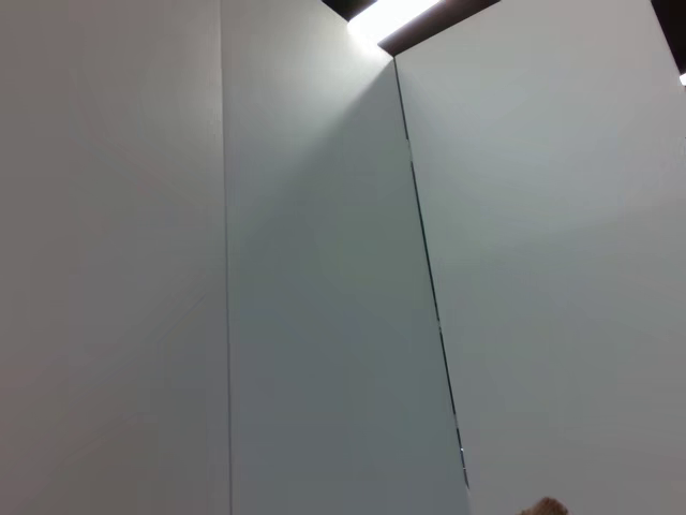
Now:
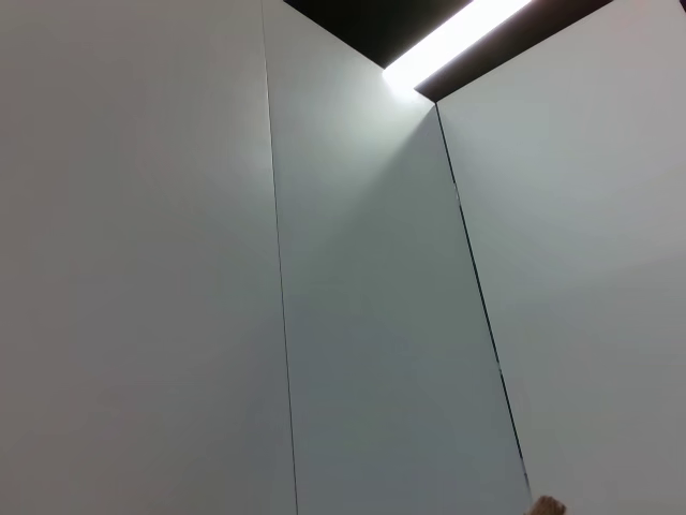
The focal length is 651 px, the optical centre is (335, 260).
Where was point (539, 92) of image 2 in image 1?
[496, 52]
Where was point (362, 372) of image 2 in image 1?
[306, 322]
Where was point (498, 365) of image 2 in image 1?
[439, 323]
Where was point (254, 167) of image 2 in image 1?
[203, 111]
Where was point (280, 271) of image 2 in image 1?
[226, 218]
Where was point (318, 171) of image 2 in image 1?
[270, 118]
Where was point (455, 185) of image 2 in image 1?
[408, 141]
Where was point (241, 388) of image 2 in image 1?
[182, 332]
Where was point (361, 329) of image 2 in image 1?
[307, 280]
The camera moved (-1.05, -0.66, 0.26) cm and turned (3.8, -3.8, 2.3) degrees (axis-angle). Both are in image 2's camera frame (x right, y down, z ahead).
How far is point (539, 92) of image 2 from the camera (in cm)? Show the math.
In image 1: (496, 52)
Lens distortion: small
Without the rotation = (496, 52) rotated by (-3.8, 3.8, -2.3) degrees = (531, 88)
Disparity in x = 531 - 539 = -8 px, too small to triangulate
Estimated depth: about 105.4 cm
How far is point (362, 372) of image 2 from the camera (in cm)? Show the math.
In image 1: (306, 322)
Lens distortion: small
Without the rotation = (306, 322) rotated by (-3.8, 3.8, -2.3) degrees = (353, 366)
Disparity in x = 353 - 362 = -9 px, too small to triangulate
Estimated depth: about 73.0 cm
